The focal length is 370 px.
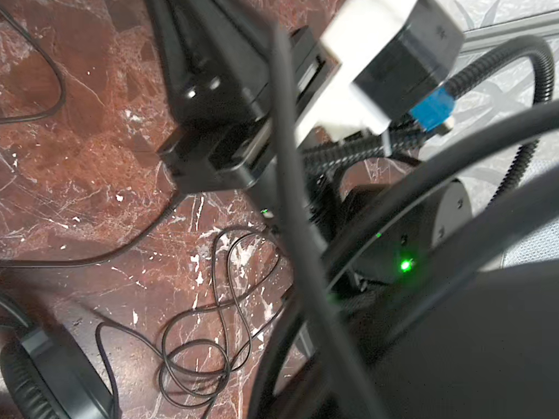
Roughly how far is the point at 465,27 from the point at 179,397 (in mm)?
850

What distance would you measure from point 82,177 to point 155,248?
97 millimetres

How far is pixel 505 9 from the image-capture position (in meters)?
0.765

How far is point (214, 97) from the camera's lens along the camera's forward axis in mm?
200

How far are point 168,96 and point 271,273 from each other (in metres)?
0.333

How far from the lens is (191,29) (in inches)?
8.12

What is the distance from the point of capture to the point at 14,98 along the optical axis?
282mm

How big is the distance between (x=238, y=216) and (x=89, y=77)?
0.693 ft

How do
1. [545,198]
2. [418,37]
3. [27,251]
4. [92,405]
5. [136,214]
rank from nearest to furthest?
[545,198]
[418,37]
[92,405]
[27,251]
[136,214]

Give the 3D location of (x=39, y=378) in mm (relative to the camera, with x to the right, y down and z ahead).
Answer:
(-162, 106, 230)

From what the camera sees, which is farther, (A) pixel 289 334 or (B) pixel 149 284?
(B) pixel 149 284

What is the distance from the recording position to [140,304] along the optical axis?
368 mm

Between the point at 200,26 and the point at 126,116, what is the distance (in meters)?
0.196

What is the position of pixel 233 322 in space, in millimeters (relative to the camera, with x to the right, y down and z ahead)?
(-61, 138, 464)

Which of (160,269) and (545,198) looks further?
(160,269)

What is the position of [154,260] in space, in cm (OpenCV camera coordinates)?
(-13.2, 5.2, 37.8)

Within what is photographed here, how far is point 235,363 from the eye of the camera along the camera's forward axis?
472 mm

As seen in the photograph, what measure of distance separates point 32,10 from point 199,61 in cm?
17.6

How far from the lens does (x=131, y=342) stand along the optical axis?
362 millimetres

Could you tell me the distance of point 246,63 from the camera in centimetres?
18.9

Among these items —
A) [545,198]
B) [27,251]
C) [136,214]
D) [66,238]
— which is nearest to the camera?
[545,198]

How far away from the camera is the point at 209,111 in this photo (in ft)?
0.675
